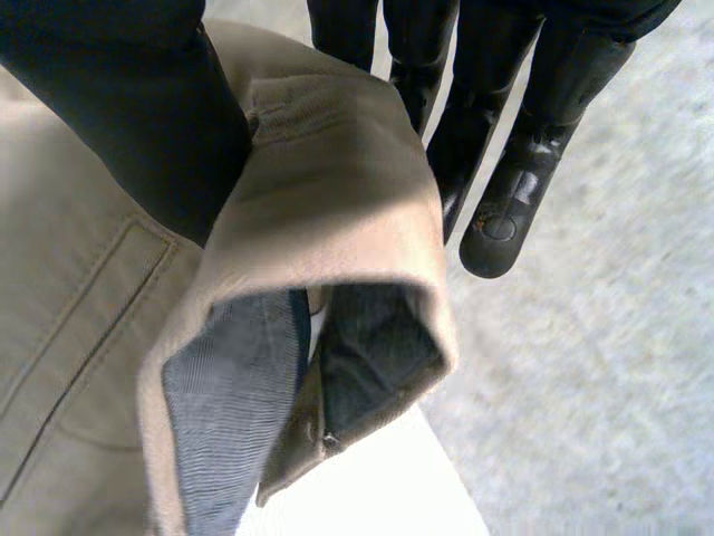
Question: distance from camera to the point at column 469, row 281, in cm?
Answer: 71.5 centimeters

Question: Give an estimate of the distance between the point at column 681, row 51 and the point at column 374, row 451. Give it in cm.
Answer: 67.4 centimeters

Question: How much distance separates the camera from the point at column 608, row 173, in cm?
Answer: 63.0 centimeters

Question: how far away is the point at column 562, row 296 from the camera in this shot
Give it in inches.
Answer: 26.2 inches

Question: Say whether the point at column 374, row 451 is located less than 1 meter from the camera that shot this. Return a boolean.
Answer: true

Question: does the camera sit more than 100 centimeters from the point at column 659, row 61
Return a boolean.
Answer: false

